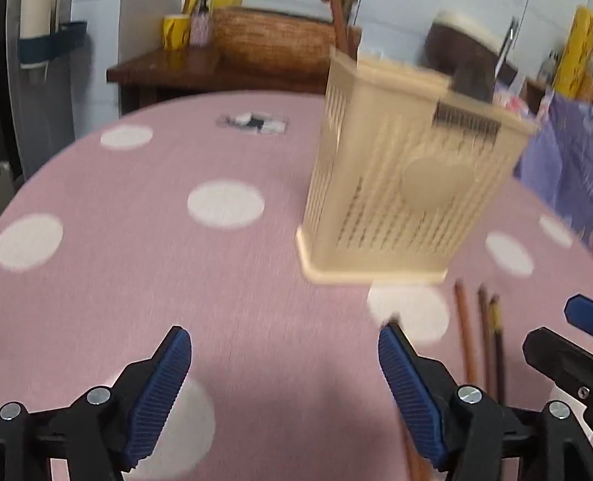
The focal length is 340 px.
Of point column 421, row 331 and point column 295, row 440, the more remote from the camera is point column 421, row 331.
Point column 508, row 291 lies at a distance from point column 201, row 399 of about 29 centimetres.
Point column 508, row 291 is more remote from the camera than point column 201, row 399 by 12 centimetres.
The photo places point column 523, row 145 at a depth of 18 centimetres.
